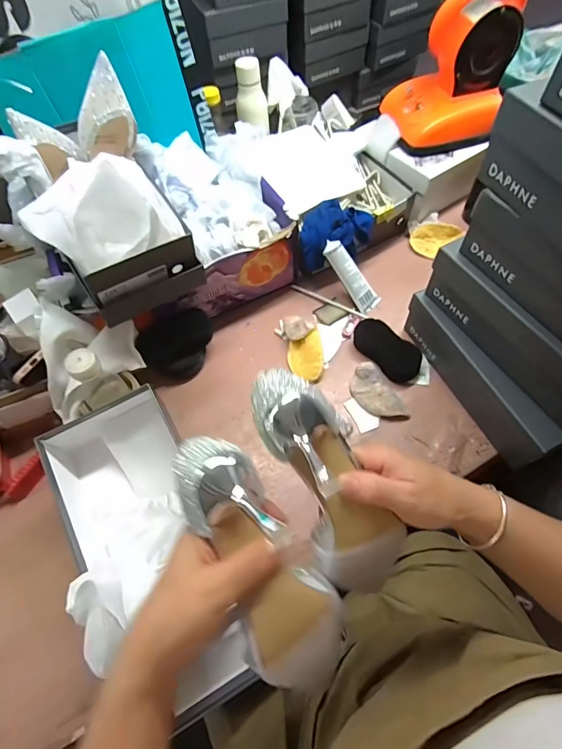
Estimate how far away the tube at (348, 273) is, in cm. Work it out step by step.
Edge pixels: (326, 243), (372, 309)
Real span ≈ 14.9 cm
Apparent span = √((372 − 326)² + (309 − 243)²) = 80 px
Focal length ≈ 390 px
Depth = focal length × real span / apparent span = 390 × 14.9 / 80 = 72.6 cm
